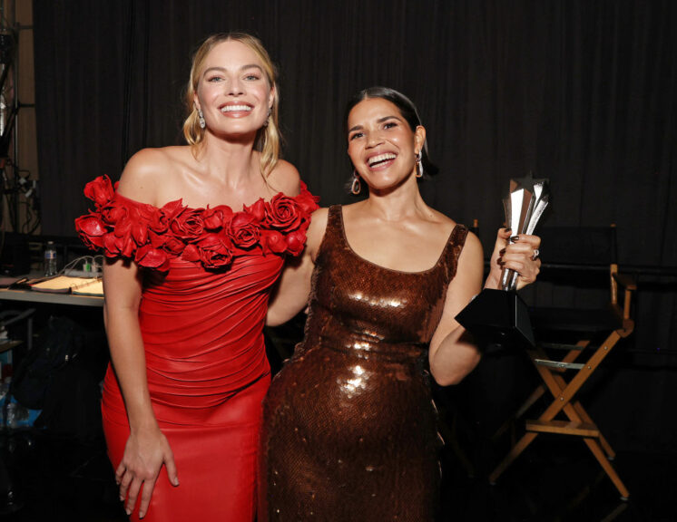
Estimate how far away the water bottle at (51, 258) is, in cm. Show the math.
Edge pixels: (50, 241), (50, 276)
Real size ≈ 24.5 cm
Size in pixels = 276 - 241 = 35 px
Focal length ≈ 590 px
Distance = focal length · real size / size in pixels = 590 · 24.5 / 35 = 413.0 cm
